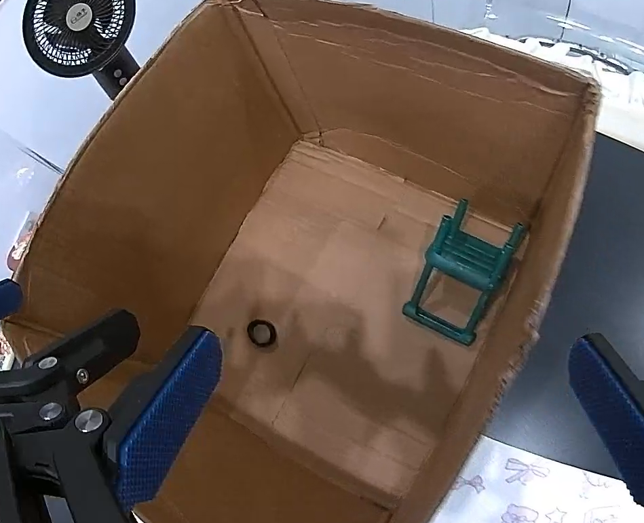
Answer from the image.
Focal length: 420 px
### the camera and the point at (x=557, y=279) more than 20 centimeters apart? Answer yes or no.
yes

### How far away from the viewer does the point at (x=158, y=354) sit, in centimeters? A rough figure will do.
It's 40 centimeters away.

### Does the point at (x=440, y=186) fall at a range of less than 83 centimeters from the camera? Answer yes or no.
yes

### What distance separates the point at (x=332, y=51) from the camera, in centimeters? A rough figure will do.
Around 28 centimeters.

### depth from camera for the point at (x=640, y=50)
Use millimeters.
The camera is 628 millimeters from the point at (x=640, y=50).

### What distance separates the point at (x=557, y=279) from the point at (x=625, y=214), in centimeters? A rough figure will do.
The distance is about 11 centimeters.

